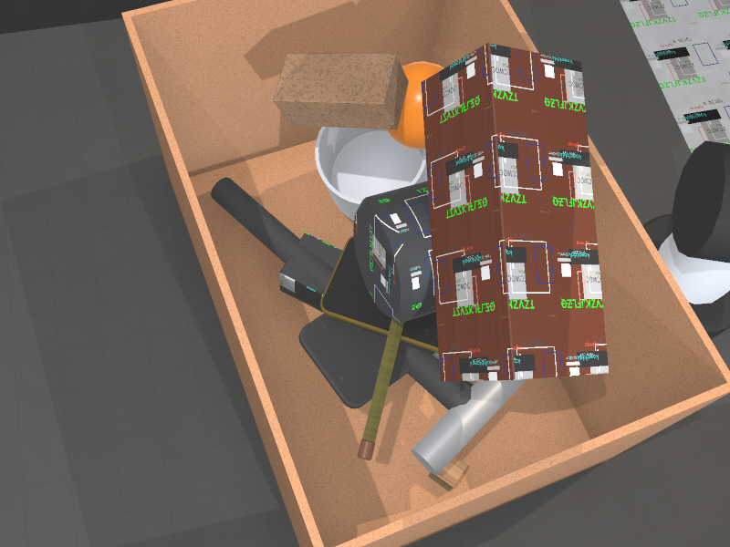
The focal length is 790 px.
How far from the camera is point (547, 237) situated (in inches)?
18.21

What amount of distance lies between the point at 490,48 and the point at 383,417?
0.324 meters

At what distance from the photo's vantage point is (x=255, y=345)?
674 millimetres

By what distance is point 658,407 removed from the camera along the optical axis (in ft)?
1.776

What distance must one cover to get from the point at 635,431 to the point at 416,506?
0.769 ft

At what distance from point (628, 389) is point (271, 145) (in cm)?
38.5

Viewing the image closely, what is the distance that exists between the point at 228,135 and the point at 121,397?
243 mm

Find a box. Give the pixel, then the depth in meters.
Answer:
[513, 218], 0.451 meters

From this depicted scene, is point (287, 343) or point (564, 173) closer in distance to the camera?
point (564, 173)

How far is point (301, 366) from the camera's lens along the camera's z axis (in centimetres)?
66.9

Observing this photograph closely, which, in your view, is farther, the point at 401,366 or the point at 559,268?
the point at 401,366

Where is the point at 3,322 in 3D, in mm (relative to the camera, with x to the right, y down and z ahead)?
(-306, 41, 669)

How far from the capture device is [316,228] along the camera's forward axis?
2.376ft

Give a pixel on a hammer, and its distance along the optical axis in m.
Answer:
[421,360], 0.615 m

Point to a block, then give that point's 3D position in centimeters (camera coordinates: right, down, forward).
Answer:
(449, 474), at (6.6, 15.8, 62.1)

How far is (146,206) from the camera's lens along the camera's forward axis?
72.4cm

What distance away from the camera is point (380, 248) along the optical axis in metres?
0.523

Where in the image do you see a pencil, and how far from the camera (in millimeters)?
[380, 391], 574 millimeters

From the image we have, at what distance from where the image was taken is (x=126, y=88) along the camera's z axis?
775 millimetres

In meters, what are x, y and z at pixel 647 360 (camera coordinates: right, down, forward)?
(0.191, 0.059, 0.535)
